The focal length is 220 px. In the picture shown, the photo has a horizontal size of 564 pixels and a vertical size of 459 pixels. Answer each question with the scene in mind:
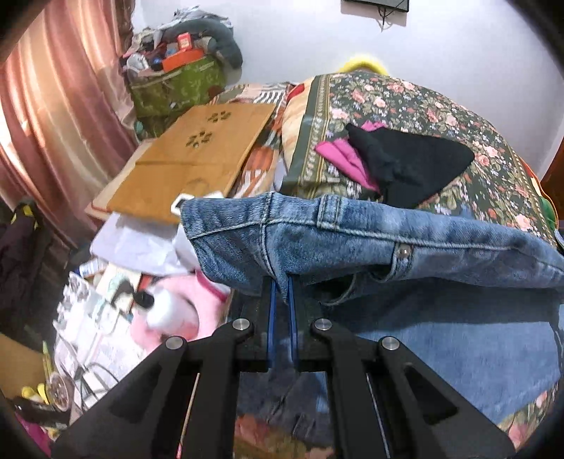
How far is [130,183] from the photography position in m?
0.441

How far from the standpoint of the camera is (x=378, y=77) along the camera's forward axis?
569mm

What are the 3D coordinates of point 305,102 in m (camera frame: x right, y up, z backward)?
(0.065, 0.360, -0.546)

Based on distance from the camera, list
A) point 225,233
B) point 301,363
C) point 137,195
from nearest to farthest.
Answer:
point 301,363 < point 225,233 < point 137,195

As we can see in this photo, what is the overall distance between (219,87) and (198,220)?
1088 mm

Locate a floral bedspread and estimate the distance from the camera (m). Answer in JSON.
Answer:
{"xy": [423, 106], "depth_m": 0.515}

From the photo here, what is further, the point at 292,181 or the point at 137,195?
the point at 137,195

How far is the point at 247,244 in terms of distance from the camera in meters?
0.112

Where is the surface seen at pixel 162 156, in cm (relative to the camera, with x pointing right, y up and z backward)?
(-31.6, 18.7, -48.4)

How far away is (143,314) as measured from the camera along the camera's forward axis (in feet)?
0.787

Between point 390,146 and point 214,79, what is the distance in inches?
52.73

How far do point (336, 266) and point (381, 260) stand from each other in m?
0.024

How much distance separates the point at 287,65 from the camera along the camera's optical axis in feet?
3.888

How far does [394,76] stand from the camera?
3.416 feet

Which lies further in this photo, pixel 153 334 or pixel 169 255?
pixel 169 255

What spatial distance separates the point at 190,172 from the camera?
1.439 ft

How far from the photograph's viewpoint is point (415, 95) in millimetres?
535

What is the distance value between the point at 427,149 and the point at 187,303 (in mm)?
539
